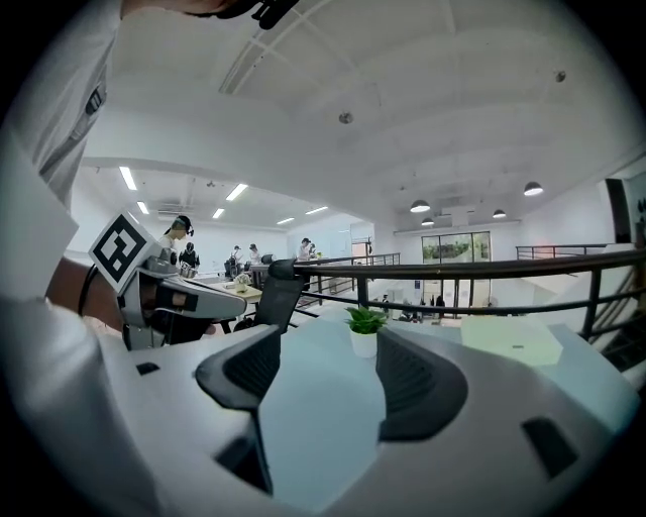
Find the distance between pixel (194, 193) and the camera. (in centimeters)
407.5 cm
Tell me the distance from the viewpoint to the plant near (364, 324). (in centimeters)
44.2 cm
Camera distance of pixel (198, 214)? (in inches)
203.1 in
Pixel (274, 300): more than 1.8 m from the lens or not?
No
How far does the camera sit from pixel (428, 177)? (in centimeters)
402.5 cm
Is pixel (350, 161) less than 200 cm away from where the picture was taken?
No
